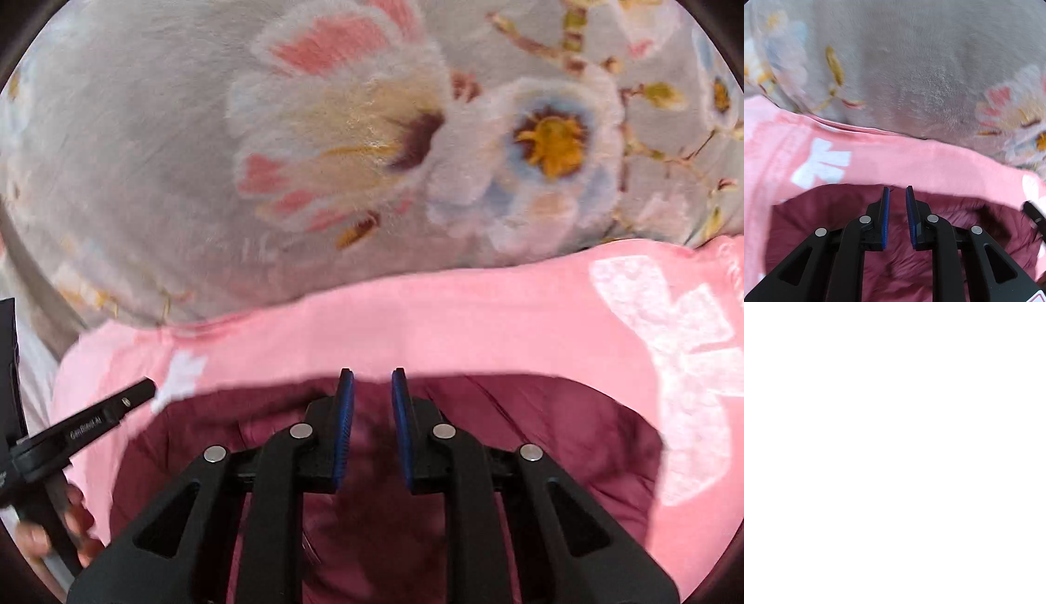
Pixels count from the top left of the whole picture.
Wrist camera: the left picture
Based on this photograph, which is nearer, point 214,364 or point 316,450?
point 316,450

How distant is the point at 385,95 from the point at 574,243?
10.06 inches

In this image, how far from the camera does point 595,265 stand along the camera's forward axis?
0.794 feet

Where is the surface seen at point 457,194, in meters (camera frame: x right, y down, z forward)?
(0.072, -0.090, 0.220)

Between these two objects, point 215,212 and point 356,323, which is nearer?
point 215,212

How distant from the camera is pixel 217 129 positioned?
152 millimetres

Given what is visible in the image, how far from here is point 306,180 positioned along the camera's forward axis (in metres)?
0.197

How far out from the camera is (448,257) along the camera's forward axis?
0.946ft

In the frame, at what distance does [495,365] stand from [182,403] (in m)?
0.320

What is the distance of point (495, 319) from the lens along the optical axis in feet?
0.792

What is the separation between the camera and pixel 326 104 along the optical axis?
5.90 inches

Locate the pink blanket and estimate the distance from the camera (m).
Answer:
(466, 325), 0.244 m

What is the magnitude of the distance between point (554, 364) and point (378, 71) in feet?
0.812

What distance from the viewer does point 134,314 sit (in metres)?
0.371

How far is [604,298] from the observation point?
0.728 ft

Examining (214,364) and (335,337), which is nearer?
(335,337)

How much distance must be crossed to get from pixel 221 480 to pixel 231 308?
0.335 m

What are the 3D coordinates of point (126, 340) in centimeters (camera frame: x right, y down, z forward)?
(-43.9, 7.2, 36.9)
